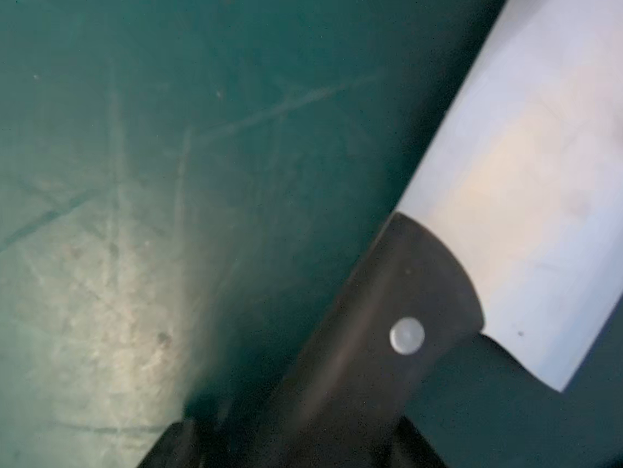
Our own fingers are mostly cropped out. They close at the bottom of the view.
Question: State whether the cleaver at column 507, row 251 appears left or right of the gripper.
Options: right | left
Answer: right

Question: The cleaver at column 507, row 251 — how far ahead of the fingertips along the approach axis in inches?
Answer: 0.6 inches

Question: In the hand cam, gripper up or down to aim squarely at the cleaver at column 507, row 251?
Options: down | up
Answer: up

